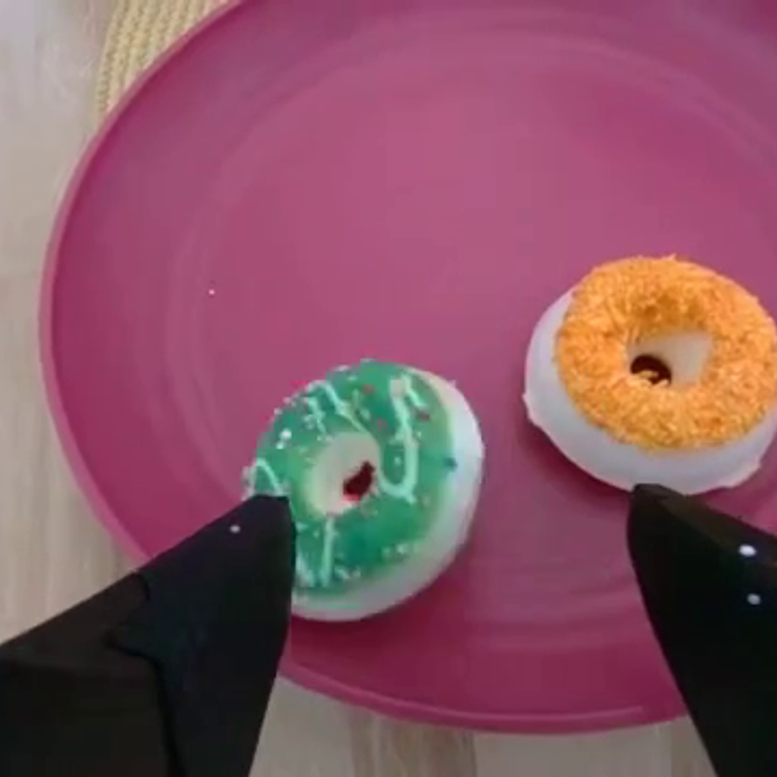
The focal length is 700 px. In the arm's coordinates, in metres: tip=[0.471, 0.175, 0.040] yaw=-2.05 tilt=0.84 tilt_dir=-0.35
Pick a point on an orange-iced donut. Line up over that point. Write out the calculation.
Orange-iced donut: at (661, 372)
Going straight down, the gripper lands at: (469, 527)
Offset right in the image ~ 0.038 m
Offset up in the image ~ 0.032 m
Image right, in the arm's axes = (cos(yaw), sin(yaw)) = (cos(-2.05), sin(-2.05)) = (-0.461, -0.887)
Image up, in the arm's axes = (-sin(yaw), cos(yaw)) = (0.887, -0.461)
Move = offset right * image right + offset up * image up = 0.038 * (-0.461, -0.887) + 0.032 * (0.887, -0.461) = (0.011, -0.048) m
Target = tip + move = (0.471, 0.175) + (0.011, -0.048) = (0.482, 0.127) m
Distance to move = sqrt(0.011**2 + (-0.048)**2) = 0.049 m
Lined up already (within 0.02 m)? 0.049 >= 0.02, so no
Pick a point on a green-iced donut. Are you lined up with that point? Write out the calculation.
Green-iced donut: at (361, 486)
Going straight down, the gripper lands at: (469, 527)
Offset right in the image ~ -0.019 m
Offset up in the image ~ 0.009 m
Image right, in the arm's axes = (cos(yaw), sin(yaw)) = (cos(-2.05), sin(-2.05)) = (-0.461, -0.887)
Image up, in the arm's axes = (-sin(yaw), cos(yaw)) = (0.887, -0.461)
Move = offset right * image right + offset up * image up = -0.019 * (-0.461, -0.887) + 0.009 * (0.887, -0.461) = (0.017, 0.013) m
Target = tip + move = (0.471, 0.175) + (0.017, 0.013) = (0.488, 0.188) m
Distance to move = sqrt(0.017**2 + 0.013**2) = 0.021 m
Lined up (within 0.02 m)? 0.021 >= 0.02, so no
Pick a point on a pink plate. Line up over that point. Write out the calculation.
Pink plate: at (350, 175)
Going straight down, the gripper lands at: (469, 527)
Offset right in the image ~ -0.028 m
Offset up in the image ~ 0.100 m
Image right, in the arm's axes = (cos(yaw), sin(yaw)) = (cos(-2.05), sin(-2.05)) = (-0.461, -0.887)
Image up, in the arm's axes = (-sin(yaw), cos(yaw)) = (0.887, -0.461)
Move = offset right * image right + offset up * image up = -0.028 * (-0.461, -0.887) + 0.100 * (0.887, -0.461) = (0.102, -0.021) m
Target = tip + move = (0.471, 0.175) + (0.102, -0.021) = (0.573, 0.154) m
Distance to move = sqrt(0.102**2 + (-0.021)**2) = 0.104 m
Lined up already (within 0.02 m)? 0.104 >= 0.02, so no
